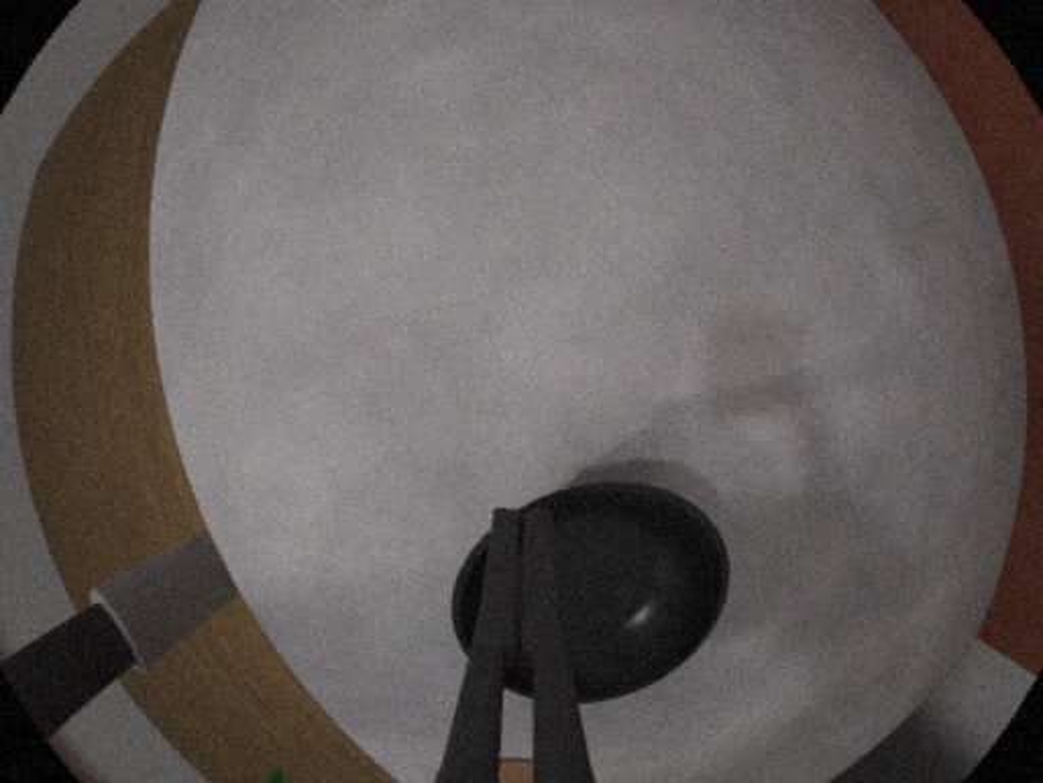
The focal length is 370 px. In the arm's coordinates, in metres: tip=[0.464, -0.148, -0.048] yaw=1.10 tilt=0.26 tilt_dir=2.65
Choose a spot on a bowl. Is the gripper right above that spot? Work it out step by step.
Bowl: pixel (616, 586)
Going straight down, the gripper lands at: (522, 476)
Offset right in the image ≈ 0.038 m
Offset up in the image ≈ -0.047 m
Image right, in the arm's axes = (cos(yaw), sin(yaw)) = (cos(1.10), sin(1.10)) = (0.454, 0.891)
Image up, in the arm's axes = (-sin(yaw), cos(yaw)) = (-0.891, 0.454)
Move = offset right × image right + offset up × image up = 0.038 × (0.454, 0.891) + (-0.047) × (-0.891, 0.454) = (0.059, 0.013) m
New position = tip + move = (0.464, -0.148) + (0.059, 0.013) = (0.523, -0.135) m
Length of the move = √(0.059² + 0.013²) = 0.060 m
Lined up (within 0.02 m)? 0.060 ≥ 0.02, so no
